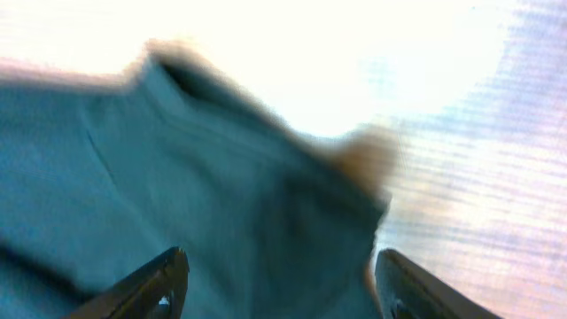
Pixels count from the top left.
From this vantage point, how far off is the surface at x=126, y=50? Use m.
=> about 0.175 m
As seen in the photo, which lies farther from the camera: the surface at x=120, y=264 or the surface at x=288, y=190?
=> the surface at x=120, y=264
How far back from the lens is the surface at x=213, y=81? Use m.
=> about 0.163 m
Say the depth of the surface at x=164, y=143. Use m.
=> about 0.171 m
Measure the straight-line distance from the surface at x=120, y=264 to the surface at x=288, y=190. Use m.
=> about 0.139 m
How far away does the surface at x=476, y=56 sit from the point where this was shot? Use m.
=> about 0.126 m
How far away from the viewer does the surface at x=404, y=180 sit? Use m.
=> about 0.145 m
